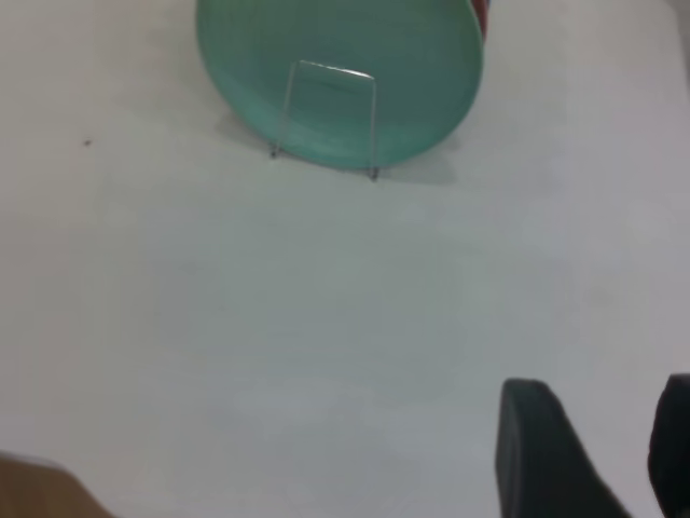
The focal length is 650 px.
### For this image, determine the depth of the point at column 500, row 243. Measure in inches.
20.4

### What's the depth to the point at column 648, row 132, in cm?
59.1

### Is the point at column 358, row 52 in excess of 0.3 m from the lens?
yes

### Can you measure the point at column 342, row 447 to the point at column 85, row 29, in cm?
43.6

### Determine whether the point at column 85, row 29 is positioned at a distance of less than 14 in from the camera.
no

